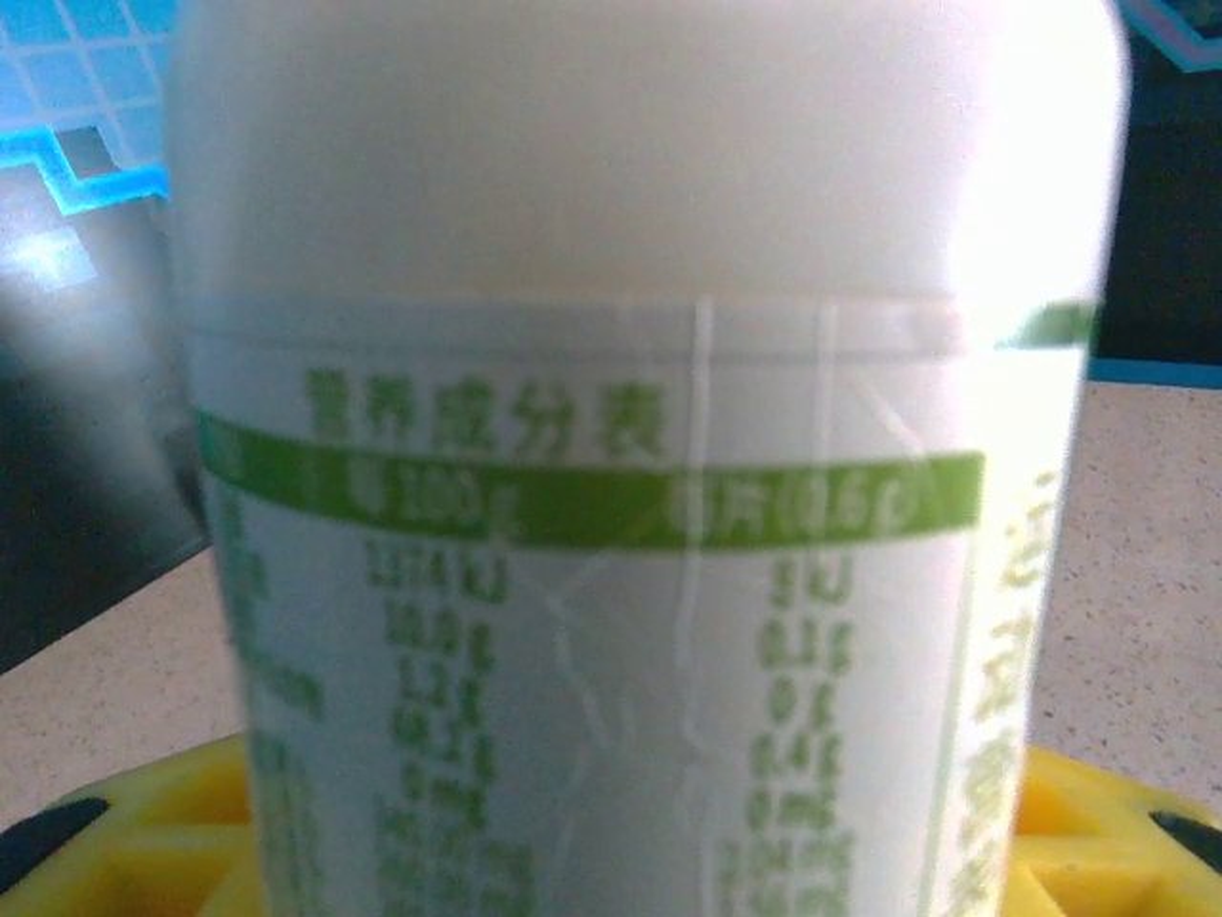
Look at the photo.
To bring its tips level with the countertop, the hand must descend 0.200 m.
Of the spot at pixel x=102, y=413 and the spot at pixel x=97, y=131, the spot at pixel x=102, y=413 is lower.
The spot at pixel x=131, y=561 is 0.022 m above the countertop.
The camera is 0.274 m above the countertop.
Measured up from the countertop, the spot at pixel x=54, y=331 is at 0.182 m.
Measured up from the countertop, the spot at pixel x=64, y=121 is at 0.295 m.
